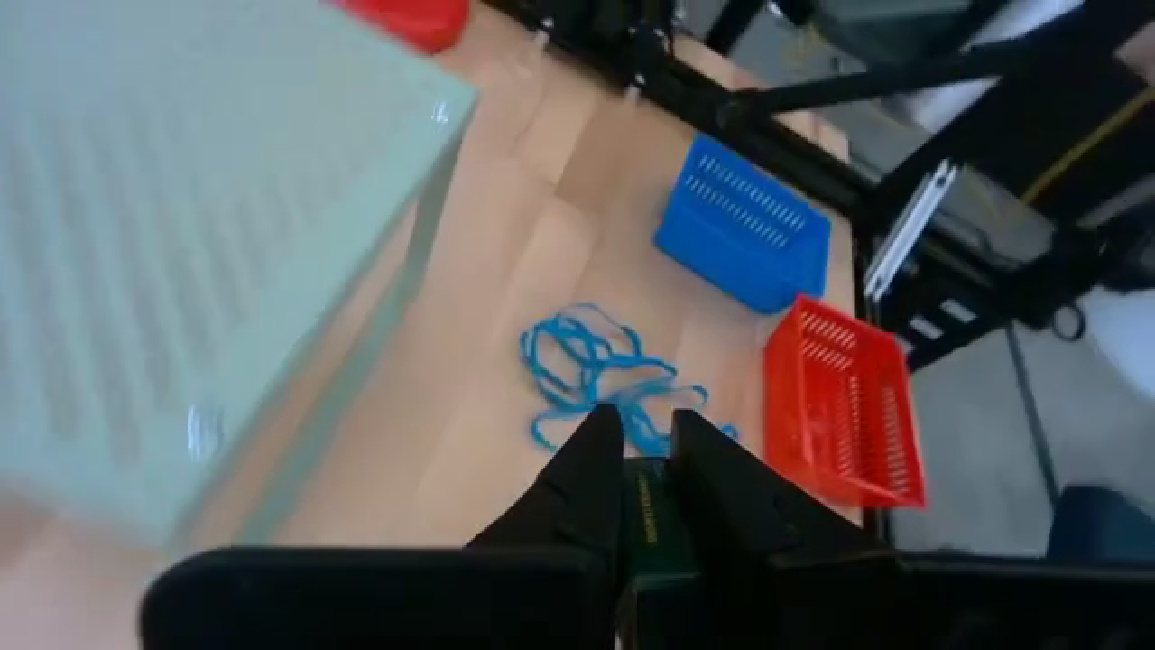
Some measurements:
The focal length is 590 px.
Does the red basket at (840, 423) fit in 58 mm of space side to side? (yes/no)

no

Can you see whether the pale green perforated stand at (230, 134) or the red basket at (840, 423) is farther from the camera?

the red basket

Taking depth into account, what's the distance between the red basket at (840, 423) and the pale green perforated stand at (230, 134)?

467 mm

